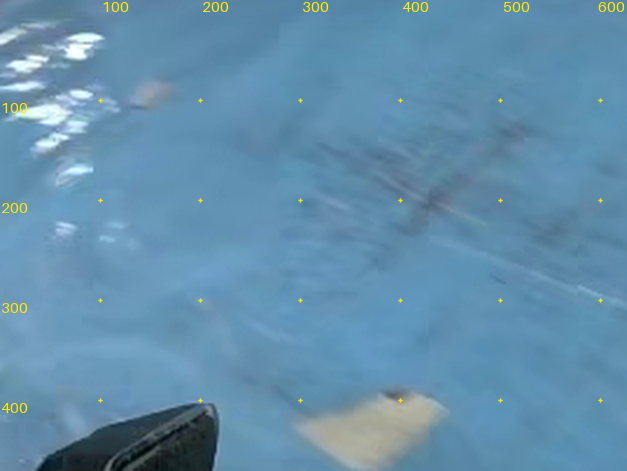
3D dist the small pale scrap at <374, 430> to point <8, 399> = 11.8 centimeters.
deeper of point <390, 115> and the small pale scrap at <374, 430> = Point <390, 115>.
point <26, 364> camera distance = 27.9 centimeters.
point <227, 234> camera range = 29.8 centimeters.
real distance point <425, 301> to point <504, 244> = 2.7 centimeters.
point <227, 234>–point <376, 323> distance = 8.0 centimeters.
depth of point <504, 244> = 24.0 centimeters.
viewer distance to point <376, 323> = 23.4 centimeters.
